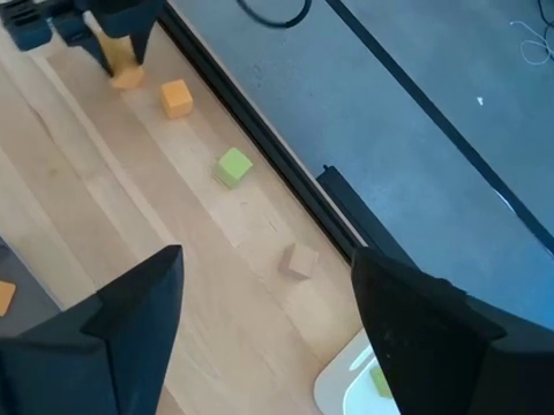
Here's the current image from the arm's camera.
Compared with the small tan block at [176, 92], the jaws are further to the right in the image.
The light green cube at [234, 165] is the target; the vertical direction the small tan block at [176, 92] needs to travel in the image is down.
